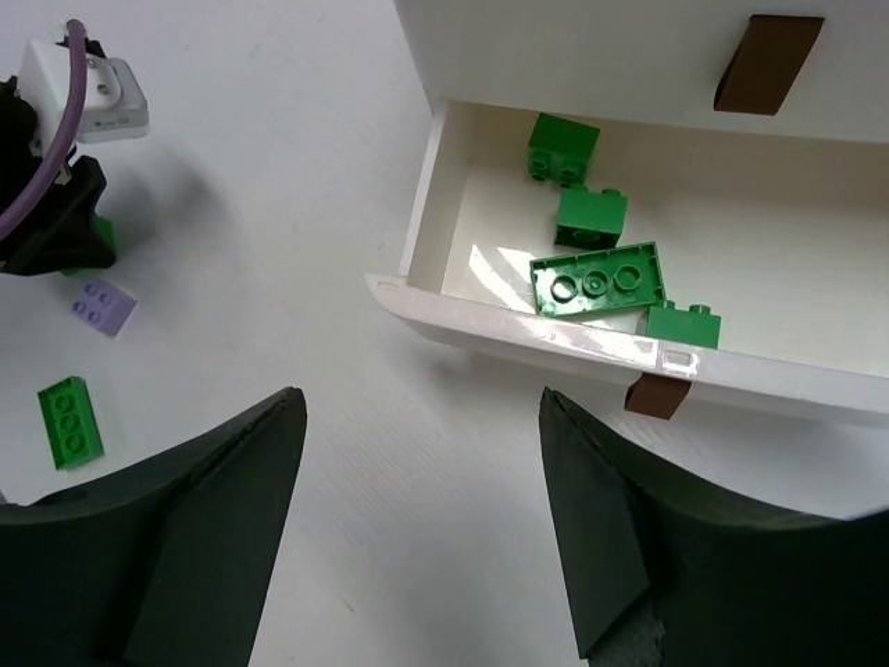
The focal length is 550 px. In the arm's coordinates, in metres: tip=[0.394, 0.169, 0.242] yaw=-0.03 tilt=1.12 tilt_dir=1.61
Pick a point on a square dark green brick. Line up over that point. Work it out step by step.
Square dark green brick: pixel (591, 216)
Spot straight below the gripper: (482, 440)
Offset right in the image ≈ 0.062 m
Offset up in the image ≈ 0.101 m
Image right, in the arm's axes = (cos(yaw), sin(yaw)) = (cos(-0.03), sin(-0.03)) = (1.000, -0.030)
Image up, in the arm's axes = (-sin(yaw), cos(yaw)) = (0.030, 1.000)
Move = offset right × image right + offset up × image up = 0.062 × (1.000, -0.030) + 0.101 × (0.030, 1.000) = (0.065, 0.099) m
Goal = tip + move = (0.394, 0.169) + (0.065, 0.099) = (0.459, 0.268) m
Distance to move = √(0.065² + 0.099²) = 0.118 m
Already lined up (within 0.02 m)? 0.118 ≥ 0.02, so no
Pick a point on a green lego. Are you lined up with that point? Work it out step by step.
Green lego: pixel (603, 281)
Spot straight below the gripper: (482, 440)
Offset right in the image ≈ 0.070 m
Offset up in the image ≈ 0.075 m
Image right, in the arm's axes = (cos(yaw), sin(yaw)) = (cos(-0.03), sin(-0.03)) = (1.000, -0.030)
Image up, in the arm's axes = (-sin(yaw), cos(yaw)) = (0.030, 1.000)
Move = offset right × image right + offset up × image up = 0.070 × (1.000, -0.030) + 0.075 × (0.030, 1.000) = (0.072, 0.073) m
Goal = tip + move = (0.394, 0.169) + (0.072, 0.073) = (0.466, 0.242) m
Distance to move = √(0.072² + 0.073²) = 0.103 m
Lined up (within 0.02 m)? 0.103 ≥ 0.02, so no
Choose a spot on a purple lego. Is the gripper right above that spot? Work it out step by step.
Purple lego: pixel (103, 306)
Spot straight below the gripper: (482, 440)
Offset right in the image ≈ -0.290 m
Offset up in the image ≈ 0.099 m
Image right, in the arm's axes = (cos(yaw), sin(yaw)) = (cos(-0.03), sin(-0.03)) = (1.000, -0.030)
Image up, in the arm's axes = (-sin(yaw), cos(yaw)) = (0.030, 1.000)
Move = offset right × image right + offset up × image up = -0.290 × (1.000, -0.030) + 0.099 × (0.030, 1.000) = (-0.287, 0.108) m
Goal = tip + move = (0.394, 0.169) + (-0.287, 0.108) = (0.107, 0.277) m
Distance to move = √((-0.287)² + 0.108²) = 0.307 m
Lined up (within 0.02 m)? 0.307 ≥ 0.02, so no
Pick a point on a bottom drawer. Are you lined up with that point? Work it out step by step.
Bottom drawer: pixel (767, 228)
Spot straight below the gripper: (482, 440)
Offset right in the image ≈ 0.155 m
Offset up in the image ≈ 0.103 m
Image right, in the arm's axes = (cos(yaw), sin(yaw)) = (cos(-0.03), sin(-0.03)) = (1.000, -0.030)
Image up, in the arm's axes = (-sin(yaw), cos(yaw)) = (0.030, 1.000)
Move = offset right × image right + offset up × image up = 0.155 × (1.000, -0.030) + 0.103 × (0.030, 1.000) = (0.158, 0.098) m
Goal = tip + move = (0.394, 0.169) + (0.158, 0.098) = (0.552, 0.267) m
Distance to move = √(0.158² + 0.098²) = 0.186 m
Lined up (within 0.02 m)? 0.186 ≥ 0.02, so no
